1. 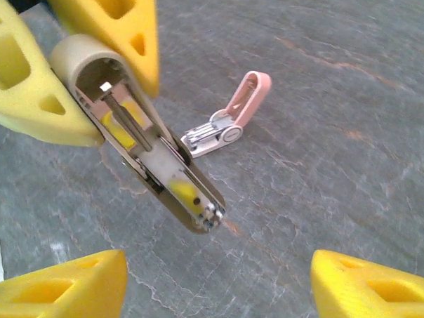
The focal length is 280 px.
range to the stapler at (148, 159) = 12.2cm
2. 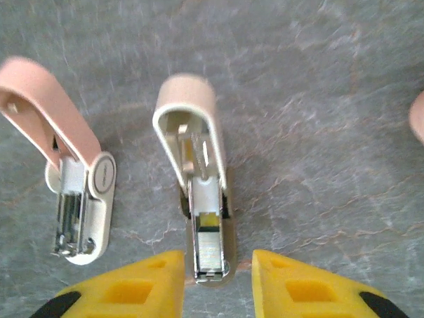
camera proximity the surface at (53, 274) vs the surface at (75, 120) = the surface at (75, 120)
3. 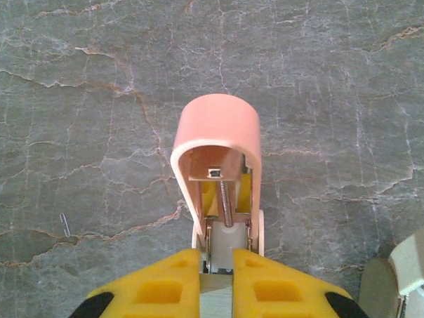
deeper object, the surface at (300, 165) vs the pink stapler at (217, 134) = the surface at (300, 165)
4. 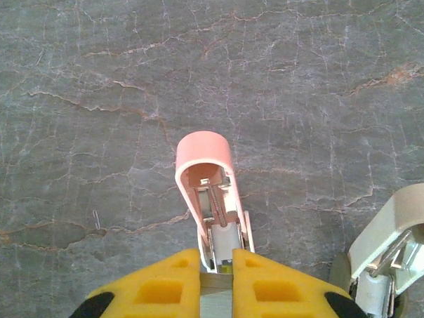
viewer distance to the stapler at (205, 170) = 10.6cm
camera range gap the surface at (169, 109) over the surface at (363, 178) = 2.7cm
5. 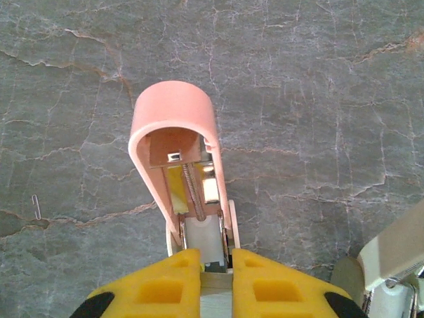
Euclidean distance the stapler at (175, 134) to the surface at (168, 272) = 3.7cm
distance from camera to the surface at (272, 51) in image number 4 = 18.2cm
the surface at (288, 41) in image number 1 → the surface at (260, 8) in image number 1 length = 8.9cm
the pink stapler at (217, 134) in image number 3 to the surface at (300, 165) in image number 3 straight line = 7.6cm
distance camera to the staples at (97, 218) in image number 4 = 17.2cm
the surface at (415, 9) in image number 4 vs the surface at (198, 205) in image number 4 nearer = the surface at (198, 205) in image number 4
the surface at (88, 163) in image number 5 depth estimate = 13.5cm
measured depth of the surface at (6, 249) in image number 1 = 24.7cm
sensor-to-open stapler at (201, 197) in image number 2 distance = 13.8cm
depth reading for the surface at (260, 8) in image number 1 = 42.5cm
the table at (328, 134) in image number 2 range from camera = 15.2cm
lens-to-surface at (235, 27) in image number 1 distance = 40.2cm
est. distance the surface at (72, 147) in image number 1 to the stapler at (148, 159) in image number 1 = 22.0cm
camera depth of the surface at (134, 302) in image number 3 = 6.2cm
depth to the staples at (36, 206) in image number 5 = 13.3cm
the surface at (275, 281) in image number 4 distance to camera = 7.1cm
